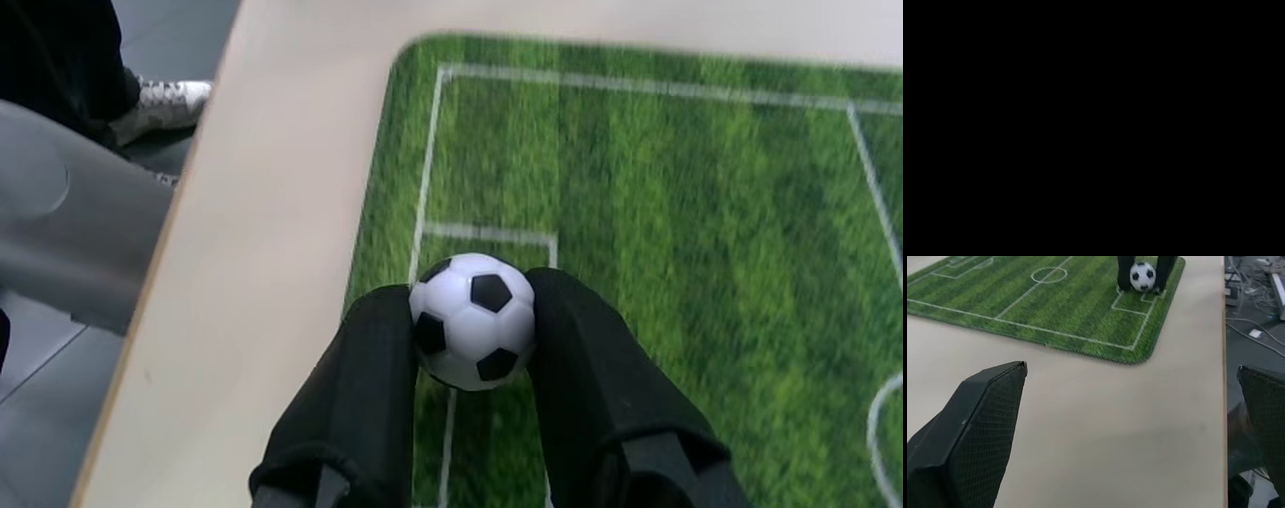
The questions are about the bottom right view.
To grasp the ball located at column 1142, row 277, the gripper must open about 0.022 m.
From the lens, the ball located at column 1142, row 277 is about 0.256 m away.
